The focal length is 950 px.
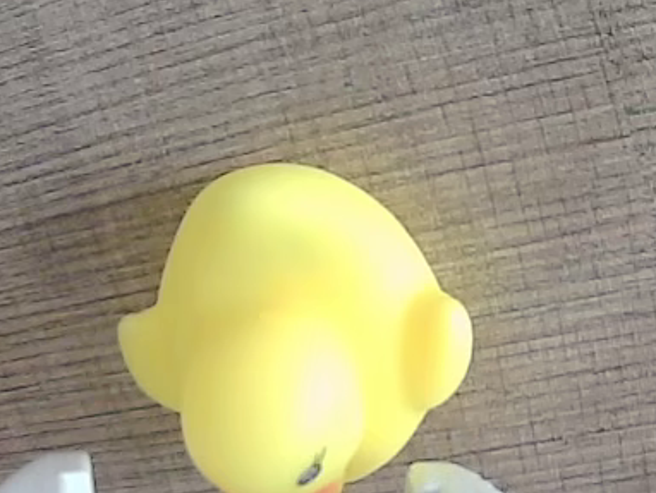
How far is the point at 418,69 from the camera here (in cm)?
10.1

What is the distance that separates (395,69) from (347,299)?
1.02 inches

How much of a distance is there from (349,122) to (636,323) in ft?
0.136

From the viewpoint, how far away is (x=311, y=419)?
88 mm

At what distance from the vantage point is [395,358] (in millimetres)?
98

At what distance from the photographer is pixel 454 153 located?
4.10 inches

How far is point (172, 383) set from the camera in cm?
10.4

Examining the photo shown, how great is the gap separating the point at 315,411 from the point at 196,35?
1.76 inches

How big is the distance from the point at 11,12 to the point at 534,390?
8.0 centimetres

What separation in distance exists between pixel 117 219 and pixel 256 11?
32 millimetres

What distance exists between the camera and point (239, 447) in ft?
0.285

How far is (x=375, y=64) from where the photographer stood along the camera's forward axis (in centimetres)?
10.2

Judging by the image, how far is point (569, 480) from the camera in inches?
4.65

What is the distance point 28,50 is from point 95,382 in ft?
0.152

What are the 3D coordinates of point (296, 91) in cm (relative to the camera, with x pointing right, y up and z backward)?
(-0.4, 1.7, -10.5)

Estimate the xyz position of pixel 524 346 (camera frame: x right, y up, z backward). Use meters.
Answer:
(0.024, -0.012, -0.112)

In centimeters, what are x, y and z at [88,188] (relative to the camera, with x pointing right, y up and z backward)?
(-3.0, 0.7, -11.5)

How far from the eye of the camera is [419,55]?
3.95 inches
